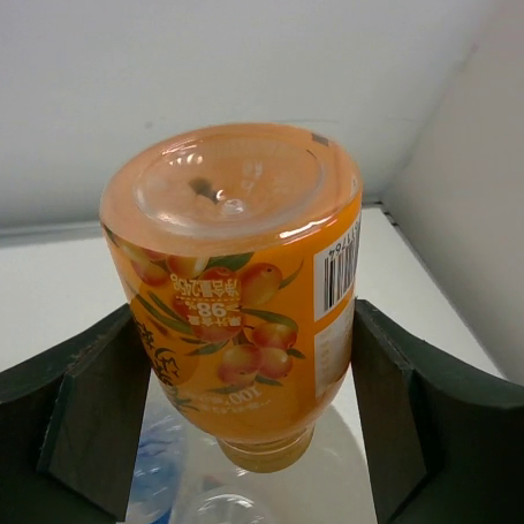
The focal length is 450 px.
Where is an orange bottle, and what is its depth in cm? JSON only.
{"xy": [230, 221], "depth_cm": 9.7}
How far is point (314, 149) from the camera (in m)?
0.118
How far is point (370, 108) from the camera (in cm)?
73.5
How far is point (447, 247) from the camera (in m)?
0.819
